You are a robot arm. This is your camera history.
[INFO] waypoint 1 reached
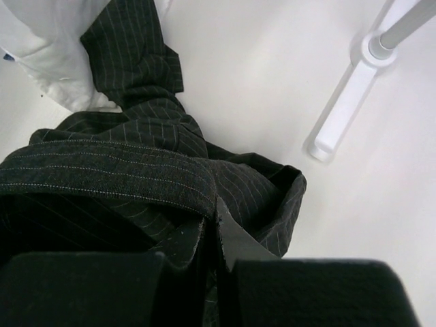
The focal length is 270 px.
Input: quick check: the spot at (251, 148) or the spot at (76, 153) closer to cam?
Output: The spot at (76, 153).
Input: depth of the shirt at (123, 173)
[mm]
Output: 110 millimetres.
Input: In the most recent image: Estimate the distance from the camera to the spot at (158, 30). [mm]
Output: 355 millimetres.
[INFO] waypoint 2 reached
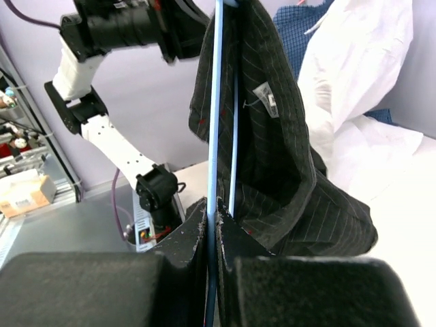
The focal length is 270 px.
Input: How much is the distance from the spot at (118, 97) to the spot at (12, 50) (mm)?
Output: 267 millimetres.
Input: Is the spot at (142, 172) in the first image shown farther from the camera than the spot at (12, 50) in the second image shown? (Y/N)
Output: N.
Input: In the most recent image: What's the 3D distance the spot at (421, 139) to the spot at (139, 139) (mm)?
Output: 811 millimetres.
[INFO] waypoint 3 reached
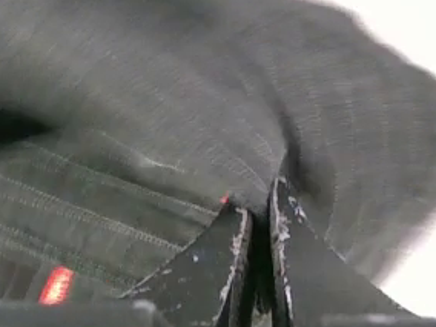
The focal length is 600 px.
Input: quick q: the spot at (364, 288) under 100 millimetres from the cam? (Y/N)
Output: Y.
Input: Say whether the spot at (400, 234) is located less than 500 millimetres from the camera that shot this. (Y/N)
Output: Y.
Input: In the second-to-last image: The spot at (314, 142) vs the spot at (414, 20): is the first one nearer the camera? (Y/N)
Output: Y.
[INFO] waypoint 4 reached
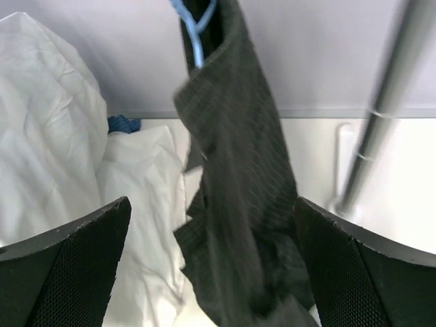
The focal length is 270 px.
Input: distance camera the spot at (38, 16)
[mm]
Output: 517 millimetres.
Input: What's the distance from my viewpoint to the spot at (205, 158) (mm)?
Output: 209 millimetres.
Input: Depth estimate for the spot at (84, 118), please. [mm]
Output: 473 millimetres.
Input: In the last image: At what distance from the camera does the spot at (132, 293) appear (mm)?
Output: 472 millimetres.
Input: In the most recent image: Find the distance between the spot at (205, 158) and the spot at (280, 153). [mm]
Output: 195 millimetres.
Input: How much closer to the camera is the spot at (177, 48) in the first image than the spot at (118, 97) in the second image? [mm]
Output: 393 millimetres.
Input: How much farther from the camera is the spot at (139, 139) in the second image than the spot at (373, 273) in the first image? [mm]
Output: 832 millimetres.
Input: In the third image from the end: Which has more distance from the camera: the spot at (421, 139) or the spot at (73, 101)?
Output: The spot at (421, 139).
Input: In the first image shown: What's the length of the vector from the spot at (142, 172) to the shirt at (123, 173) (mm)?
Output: 8 millimetres.
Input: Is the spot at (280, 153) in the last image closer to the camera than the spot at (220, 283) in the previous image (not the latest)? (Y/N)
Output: N.
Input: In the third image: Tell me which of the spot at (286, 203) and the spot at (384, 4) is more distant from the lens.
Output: The spot at (384, 4).
